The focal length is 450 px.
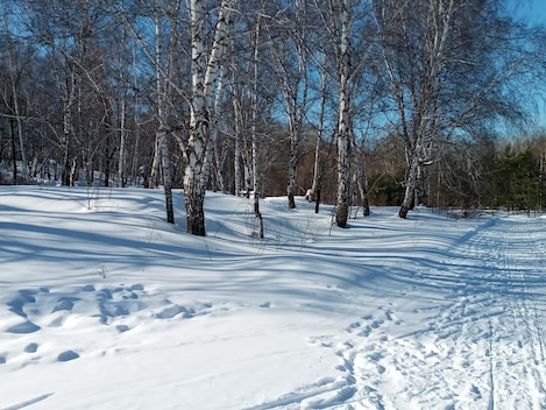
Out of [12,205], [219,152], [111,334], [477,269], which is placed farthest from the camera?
[219,152]

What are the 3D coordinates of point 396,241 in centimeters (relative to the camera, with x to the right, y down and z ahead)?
(303, 90, 1128)

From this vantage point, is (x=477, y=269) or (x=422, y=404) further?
(x=477, y=269)

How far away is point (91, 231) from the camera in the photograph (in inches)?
295

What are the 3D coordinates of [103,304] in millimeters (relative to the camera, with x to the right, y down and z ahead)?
(-1695, 992, 4439)

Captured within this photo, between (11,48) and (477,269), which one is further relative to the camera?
(11,48)

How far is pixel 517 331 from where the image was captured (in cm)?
463

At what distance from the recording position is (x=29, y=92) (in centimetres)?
2376

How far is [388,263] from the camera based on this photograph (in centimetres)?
806

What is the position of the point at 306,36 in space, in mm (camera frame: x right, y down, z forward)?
(975, -4899, 13226)

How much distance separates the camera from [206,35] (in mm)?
8773

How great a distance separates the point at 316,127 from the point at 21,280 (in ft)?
50.7

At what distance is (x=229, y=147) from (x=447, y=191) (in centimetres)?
1252

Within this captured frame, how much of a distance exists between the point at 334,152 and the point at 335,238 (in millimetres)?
12614

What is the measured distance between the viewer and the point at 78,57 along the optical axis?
13.2 m

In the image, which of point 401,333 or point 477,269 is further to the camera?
point 477,269

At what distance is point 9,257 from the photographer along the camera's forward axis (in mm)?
5554

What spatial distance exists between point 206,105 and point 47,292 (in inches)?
182

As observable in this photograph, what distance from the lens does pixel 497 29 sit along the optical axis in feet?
54.0

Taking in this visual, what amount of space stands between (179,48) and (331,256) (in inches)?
209

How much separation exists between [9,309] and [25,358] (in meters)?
1.01

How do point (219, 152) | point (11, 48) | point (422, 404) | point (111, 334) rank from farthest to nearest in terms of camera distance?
1. point (219, 152)
2. point (11, 48)
3. point (111, 334)
4. point (422, 404)

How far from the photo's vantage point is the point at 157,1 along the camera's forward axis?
28.4 feet
